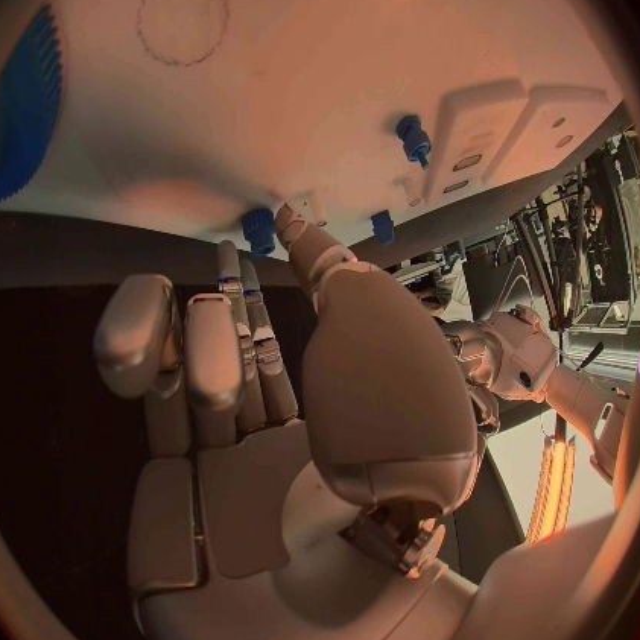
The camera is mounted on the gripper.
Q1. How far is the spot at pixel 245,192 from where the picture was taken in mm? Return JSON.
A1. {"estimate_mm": 98}

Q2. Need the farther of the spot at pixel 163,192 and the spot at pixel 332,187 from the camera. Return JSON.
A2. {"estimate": "spot at pixel 332,187"}

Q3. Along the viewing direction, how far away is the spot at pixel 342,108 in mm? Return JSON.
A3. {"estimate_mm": 66}

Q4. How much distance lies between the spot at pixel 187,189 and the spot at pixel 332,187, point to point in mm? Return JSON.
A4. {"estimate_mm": 88}

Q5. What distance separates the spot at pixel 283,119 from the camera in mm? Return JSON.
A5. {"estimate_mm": 64}

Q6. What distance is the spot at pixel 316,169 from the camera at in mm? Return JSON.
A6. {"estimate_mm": 101}

